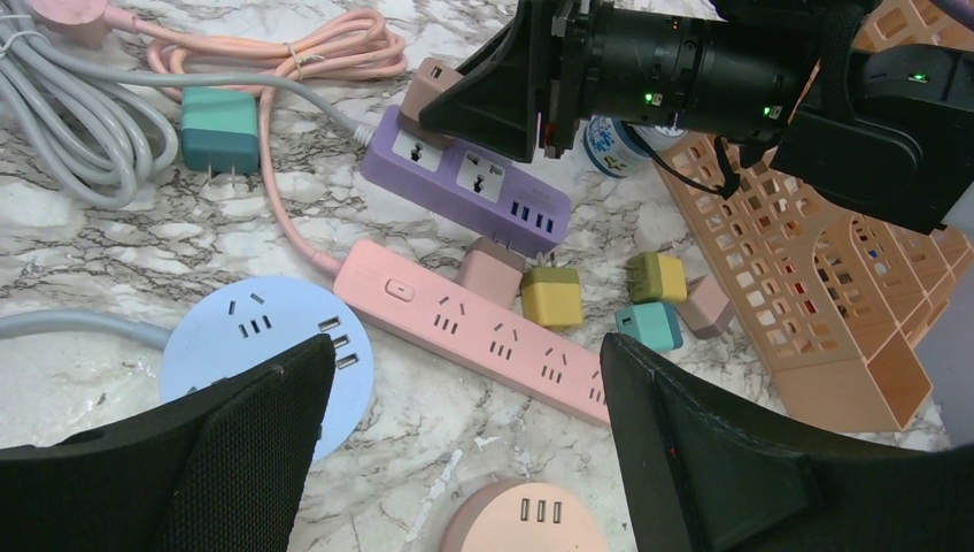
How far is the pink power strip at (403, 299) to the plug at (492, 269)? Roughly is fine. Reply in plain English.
3 inches
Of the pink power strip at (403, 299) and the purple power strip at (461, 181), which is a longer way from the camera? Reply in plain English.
My answer is the purple power strip.
